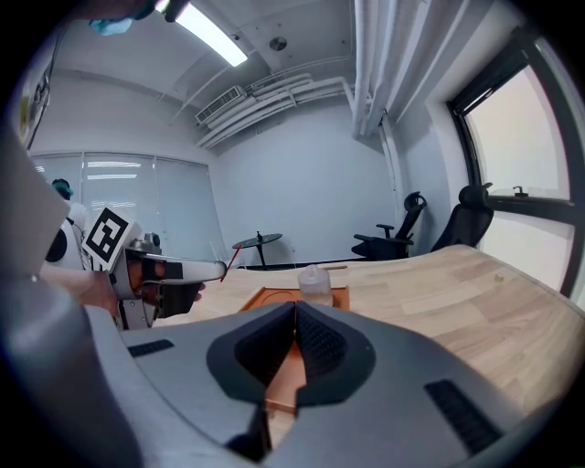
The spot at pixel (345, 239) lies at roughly 82.3 inches from the camera.
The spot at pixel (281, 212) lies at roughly 90.9 inches from the camera.
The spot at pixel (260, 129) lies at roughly 84.9 inches from the camera.
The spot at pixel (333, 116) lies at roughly 69.8 inches from the camera.
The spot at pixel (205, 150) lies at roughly 89.5 inches from the camera.
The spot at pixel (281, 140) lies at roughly 82.1 inches from the camera.
